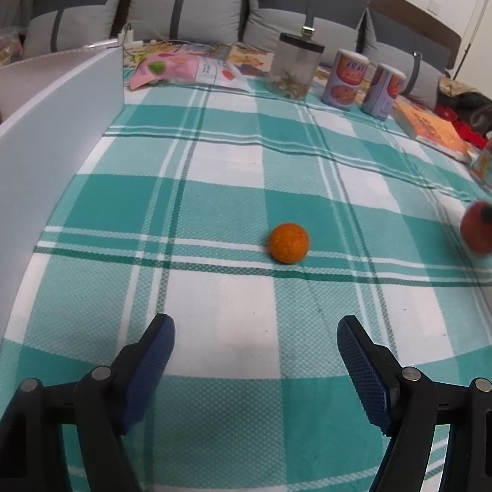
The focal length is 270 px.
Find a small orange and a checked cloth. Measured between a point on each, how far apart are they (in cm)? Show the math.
Small orange: at (288, 242), depth ≈ 20.2 cm
Checked cloth: at (256, 431), depth ≈ 13.4 cm
Gap across the image ≈ 11.5 cm
Depth gap = 20.2 - 13.4 = 6.8 cm
Straight-line distance = sqrt(gap across the image^2 + depth gap^2) = sqrt(11.5^2 + 6.8^2) = 13.4 cm
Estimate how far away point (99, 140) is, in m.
0.273
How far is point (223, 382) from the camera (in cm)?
15.0
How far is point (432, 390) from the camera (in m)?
0.060
